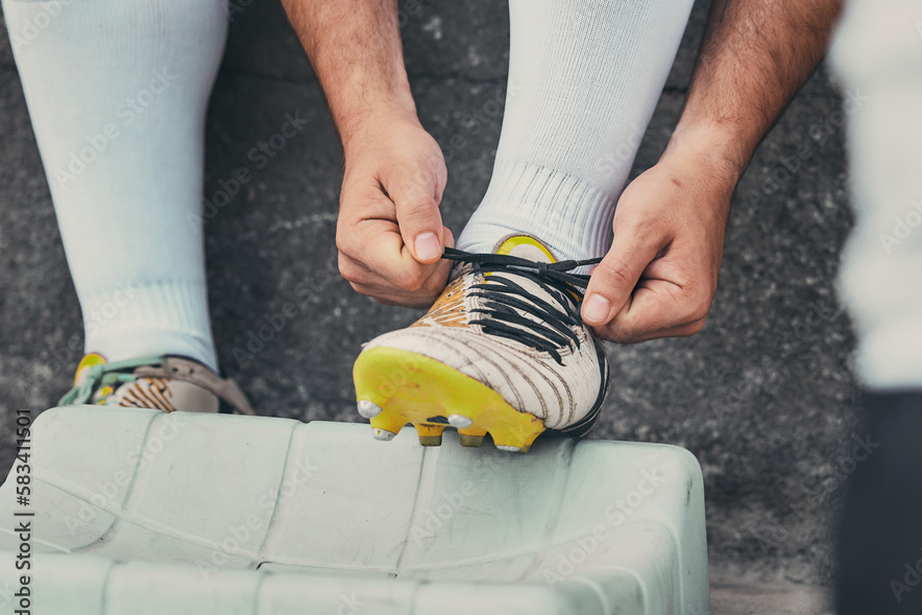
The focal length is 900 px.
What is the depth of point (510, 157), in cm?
65.0
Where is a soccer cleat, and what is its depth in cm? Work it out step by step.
Pixel: (490, 355)
Edges: (359, 407), (580, 320)
Size in the image = √((580 − 359)² + (407 − 320)²) = 238 px
True size ≈ 14.0 cm
Depth = focal length × true size ÷ size in the image = 900 × 14.0 ÷ 238 = 52.9 cm
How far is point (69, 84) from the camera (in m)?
0.747
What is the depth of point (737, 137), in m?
0.648
